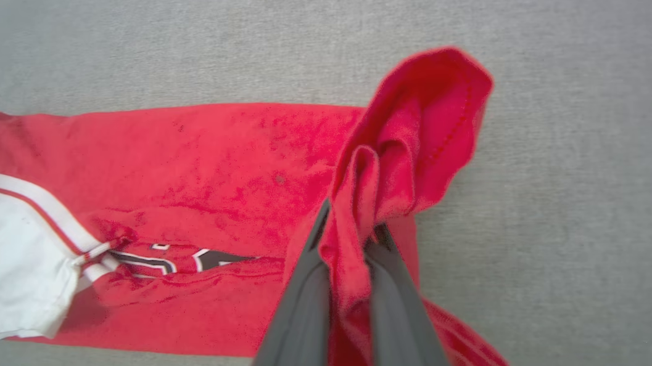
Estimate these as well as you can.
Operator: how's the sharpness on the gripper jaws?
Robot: Soft and a bit blurry.
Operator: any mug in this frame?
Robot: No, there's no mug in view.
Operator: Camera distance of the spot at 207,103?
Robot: 22.4 centimetres
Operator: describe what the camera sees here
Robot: A gripper is holding up a bunched part of red fabric, with more red cloth with white and black details lying on a plain grey surface.
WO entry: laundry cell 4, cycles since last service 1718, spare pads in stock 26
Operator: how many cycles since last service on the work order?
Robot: It's logged at 1718 cycles since last service.
